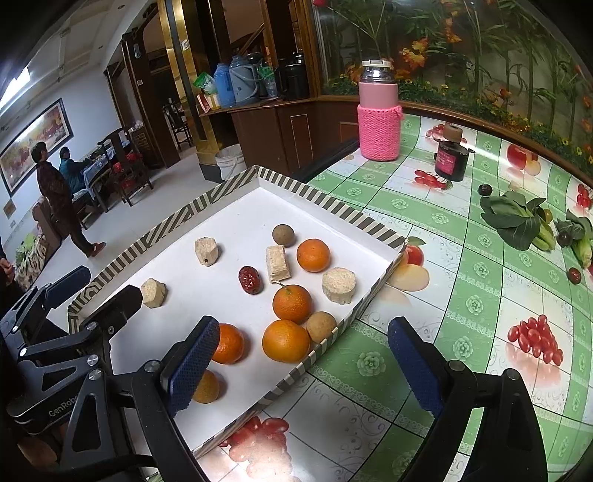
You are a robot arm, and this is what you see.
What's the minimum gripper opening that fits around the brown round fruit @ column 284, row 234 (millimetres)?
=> 23 mm.
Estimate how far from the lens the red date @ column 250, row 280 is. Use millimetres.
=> 200 mm.
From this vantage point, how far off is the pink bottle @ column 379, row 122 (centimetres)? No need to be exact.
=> 32 cm.
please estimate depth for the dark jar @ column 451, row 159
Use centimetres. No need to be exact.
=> 29 cm.
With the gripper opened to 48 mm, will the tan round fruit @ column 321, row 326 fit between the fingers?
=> Yes.
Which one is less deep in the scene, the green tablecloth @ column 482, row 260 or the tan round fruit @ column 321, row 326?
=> The tan round fruit.
